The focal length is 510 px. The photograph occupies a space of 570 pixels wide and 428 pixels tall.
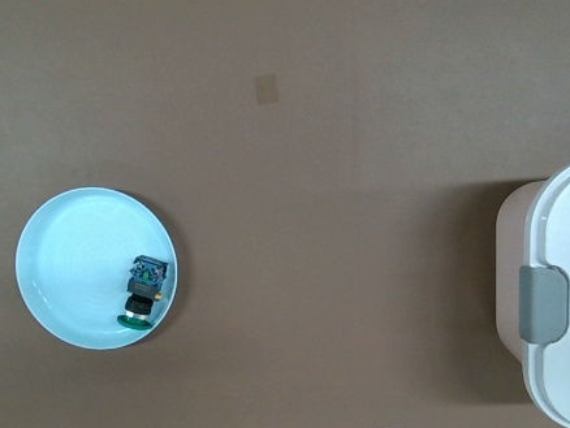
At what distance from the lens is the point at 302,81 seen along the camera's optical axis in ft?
1.841

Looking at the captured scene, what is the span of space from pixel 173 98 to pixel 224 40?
3.26 inches

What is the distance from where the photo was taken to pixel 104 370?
1.907 ft

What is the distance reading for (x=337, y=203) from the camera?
568 millimetres

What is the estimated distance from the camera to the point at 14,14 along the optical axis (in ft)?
1.833

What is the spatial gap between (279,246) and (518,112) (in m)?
0.297

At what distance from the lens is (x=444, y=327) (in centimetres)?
57.5

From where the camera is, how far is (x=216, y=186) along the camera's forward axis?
0.568m

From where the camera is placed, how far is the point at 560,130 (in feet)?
1.843

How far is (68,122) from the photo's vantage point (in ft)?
1.853

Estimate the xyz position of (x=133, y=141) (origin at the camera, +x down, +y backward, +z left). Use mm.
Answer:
(-81, -566, 170)

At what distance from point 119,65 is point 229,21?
0.131 m

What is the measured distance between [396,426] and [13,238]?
0.500m

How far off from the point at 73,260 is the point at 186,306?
0.464 ft

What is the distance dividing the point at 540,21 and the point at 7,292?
2.190 feet

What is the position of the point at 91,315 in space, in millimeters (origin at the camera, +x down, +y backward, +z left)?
(119, -575, 227)

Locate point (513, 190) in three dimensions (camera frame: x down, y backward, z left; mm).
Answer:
(-25, -565, -250)

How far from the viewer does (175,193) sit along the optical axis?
1.867 feet
